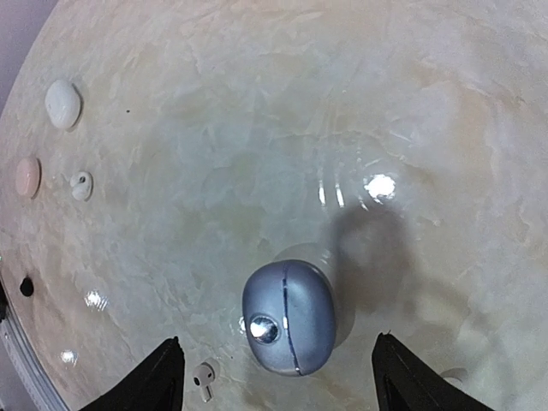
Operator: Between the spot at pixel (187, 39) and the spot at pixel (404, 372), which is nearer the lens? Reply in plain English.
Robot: The spot at pixel (404, 372) is closer.
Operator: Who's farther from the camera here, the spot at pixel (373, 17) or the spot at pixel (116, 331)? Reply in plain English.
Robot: The spot at pixel (116, 331) is the farther one.
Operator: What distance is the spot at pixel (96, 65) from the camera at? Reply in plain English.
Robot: About 23.3 cm from the camera.
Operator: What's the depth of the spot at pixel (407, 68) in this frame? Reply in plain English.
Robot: Looks like 14.2 cm.
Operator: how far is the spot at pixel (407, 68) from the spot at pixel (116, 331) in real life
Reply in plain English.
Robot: It's about 28.8 cm.
